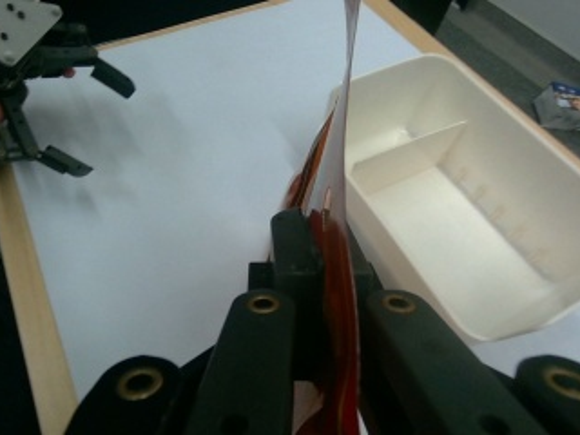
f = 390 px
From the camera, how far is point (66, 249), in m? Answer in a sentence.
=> Along the camera's viewing axis, point (66, 249) is 0.339 meters out.
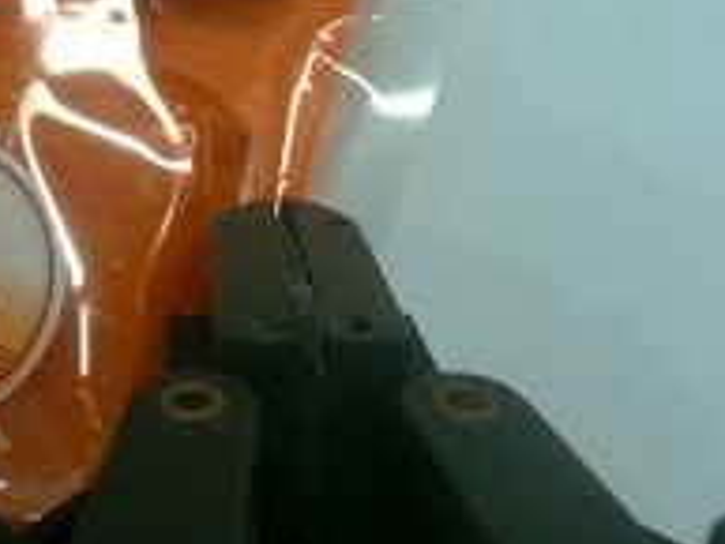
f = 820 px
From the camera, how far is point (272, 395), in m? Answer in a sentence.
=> Along the camera's viewing axis, point (272, 395) is 0.079 meters out.
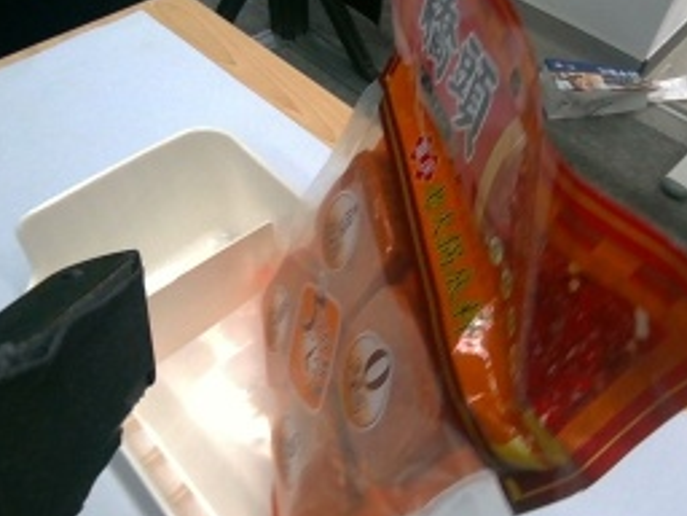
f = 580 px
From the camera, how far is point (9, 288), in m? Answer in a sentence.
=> Along the camera's viewing axis, point (9, 288) is 0.391 meters out.
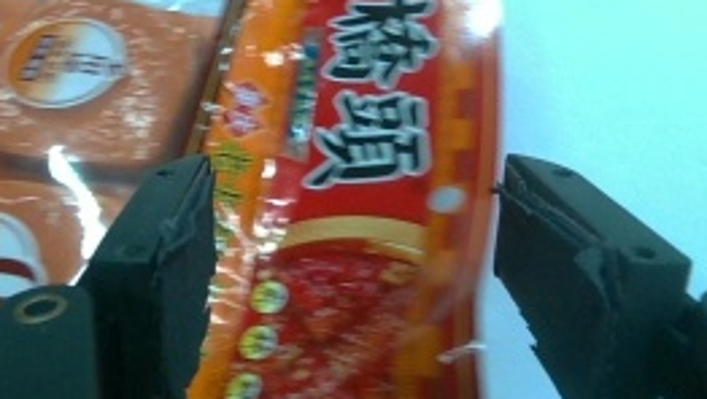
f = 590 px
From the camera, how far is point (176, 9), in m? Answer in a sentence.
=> Along the camera's viewing axis, point (176, 9) is 0.179 meters out.
